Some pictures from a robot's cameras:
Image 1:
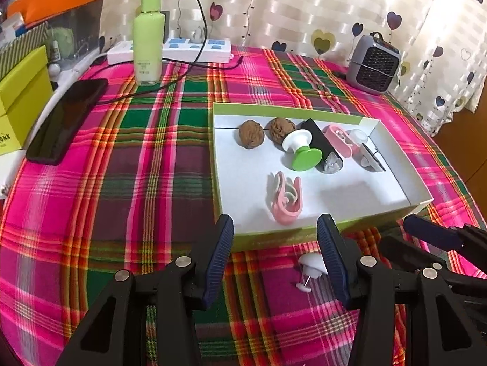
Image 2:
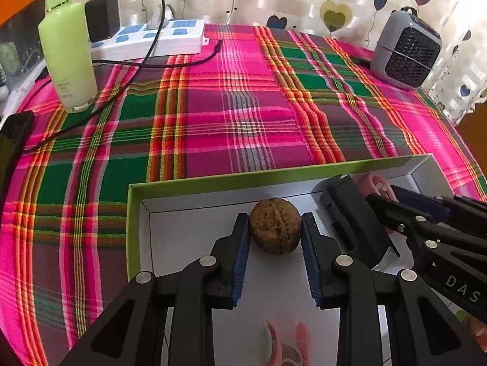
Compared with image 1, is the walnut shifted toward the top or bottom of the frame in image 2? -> bottom
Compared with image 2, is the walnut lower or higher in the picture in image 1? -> higher
